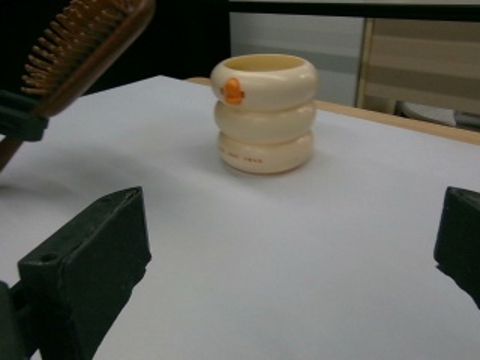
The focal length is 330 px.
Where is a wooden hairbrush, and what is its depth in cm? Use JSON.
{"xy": [90, 33], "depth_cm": 23.8}
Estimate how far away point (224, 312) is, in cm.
19.6
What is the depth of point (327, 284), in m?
0.212
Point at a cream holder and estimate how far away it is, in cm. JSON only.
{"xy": [263, 83], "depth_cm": 27.8}
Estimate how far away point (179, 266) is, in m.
0.229
